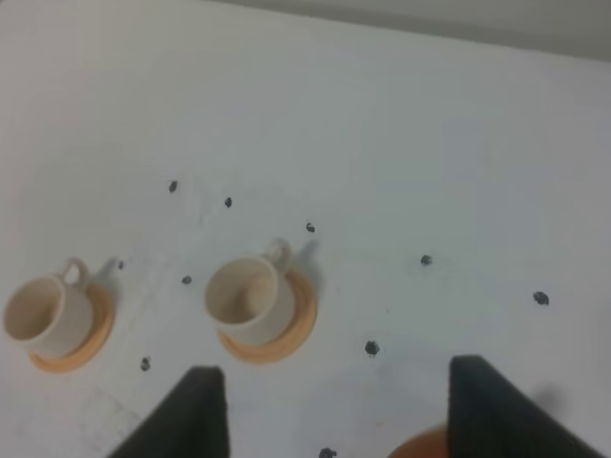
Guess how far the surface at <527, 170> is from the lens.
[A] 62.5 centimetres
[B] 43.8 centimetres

B

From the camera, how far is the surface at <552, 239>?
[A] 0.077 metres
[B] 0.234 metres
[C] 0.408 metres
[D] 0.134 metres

C

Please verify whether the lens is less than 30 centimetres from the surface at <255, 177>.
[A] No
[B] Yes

A

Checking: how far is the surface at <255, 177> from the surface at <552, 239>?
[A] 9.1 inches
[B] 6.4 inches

A

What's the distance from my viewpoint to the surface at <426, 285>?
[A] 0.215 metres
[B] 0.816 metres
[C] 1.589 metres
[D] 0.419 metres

D

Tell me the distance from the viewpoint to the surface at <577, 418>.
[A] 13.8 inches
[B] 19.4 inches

A

